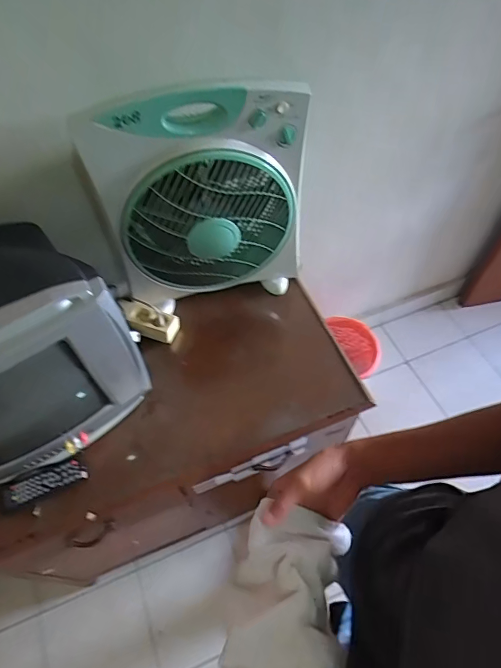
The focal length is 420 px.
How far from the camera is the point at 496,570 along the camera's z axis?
0.925ft

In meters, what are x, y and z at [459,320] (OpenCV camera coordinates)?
(0.901, -0.058, 1.803)

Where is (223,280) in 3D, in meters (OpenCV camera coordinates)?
(-0.061, -0.122, 0.946)

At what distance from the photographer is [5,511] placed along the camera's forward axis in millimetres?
729

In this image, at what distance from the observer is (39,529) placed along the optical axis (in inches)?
29.37

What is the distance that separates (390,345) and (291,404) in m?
0.991

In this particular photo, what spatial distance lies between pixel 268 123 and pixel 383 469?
0.562 meters

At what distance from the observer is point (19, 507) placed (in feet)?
2.430

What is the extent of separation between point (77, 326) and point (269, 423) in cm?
44.1

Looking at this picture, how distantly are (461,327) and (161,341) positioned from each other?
1394mm

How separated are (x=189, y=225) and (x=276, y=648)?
659mm

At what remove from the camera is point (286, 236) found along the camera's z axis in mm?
891

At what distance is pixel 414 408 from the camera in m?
1.613

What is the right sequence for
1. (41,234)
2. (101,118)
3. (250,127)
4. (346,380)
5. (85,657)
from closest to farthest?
(101,118), (250,127), (41,234), (346,380), (85,657)

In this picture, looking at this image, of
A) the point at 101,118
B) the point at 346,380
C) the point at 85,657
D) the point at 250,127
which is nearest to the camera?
the point at 101,118

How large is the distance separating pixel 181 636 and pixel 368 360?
105.6cm

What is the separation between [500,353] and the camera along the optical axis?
68.44 inches

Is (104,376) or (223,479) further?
(223,479)

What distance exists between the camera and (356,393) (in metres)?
0.859

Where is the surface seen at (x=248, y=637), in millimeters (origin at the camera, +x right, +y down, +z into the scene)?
(-2, 282, 388)

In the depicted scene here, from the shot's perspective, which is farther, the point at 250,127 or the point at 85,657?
the point at 85,657

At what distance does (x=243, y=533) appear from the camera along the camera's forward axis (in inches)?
52.04

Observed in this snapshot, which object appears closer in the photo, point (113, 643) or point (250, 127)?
point (250, 127)
